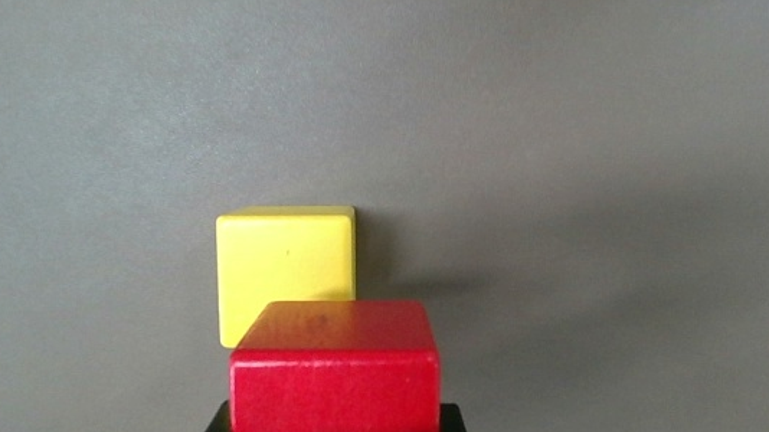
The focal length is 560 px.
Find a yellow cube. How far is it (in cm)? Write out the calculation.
Location: (278, 254)
Edges: (218, 276), (354, 276)
Span in pixels = 354 − 218 = 136 px
Real span ≈ 4.9 cm
Distance from the camera = focal length × real span / span in pixels = 560 × 4.9 / 136 = 20.2 cm
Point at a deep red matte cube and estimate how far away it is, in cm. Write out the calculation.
Location: (333, 379)
Edges: (232, 423), (438, 423)
Span in pixels = 438 − 232 = 206 px
Real span ≈ 4.9 cm
Distance from the camera = focal length × real span / span in pixels = 560 × 4.9 / 206 = 13.3 cm
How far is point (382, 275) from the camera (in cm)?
25.3
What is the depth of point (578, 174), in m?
0.248
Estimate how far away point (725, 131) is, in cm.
24.7
